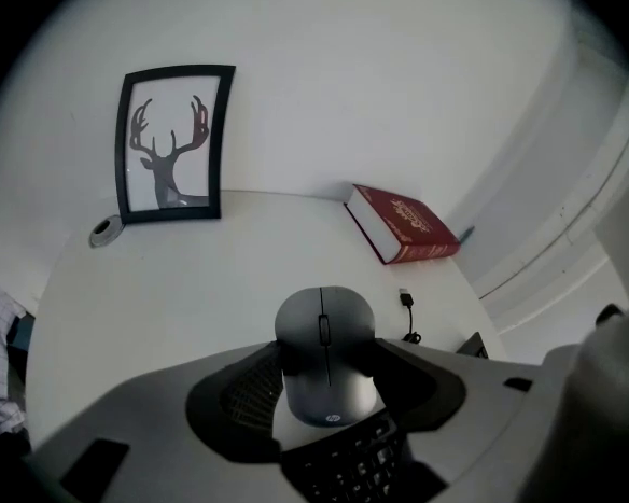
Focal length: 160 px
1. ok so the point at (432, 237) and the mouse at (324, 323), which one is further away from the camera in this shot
Farther: the point at (432, 237)
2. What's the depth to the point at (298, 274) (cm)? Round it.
About 19 centimetres from the camera.
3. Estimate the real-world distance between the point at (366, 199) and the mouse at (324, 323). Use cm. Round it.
Roughly 25 centimetres in a straight line.
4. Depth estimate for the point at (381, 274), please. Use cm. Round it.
It's about 24 centimetres away.
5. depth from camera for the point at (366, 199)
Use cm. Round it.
About 28 centimetres.
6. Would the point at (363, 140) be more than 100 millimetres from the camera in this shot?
Yes
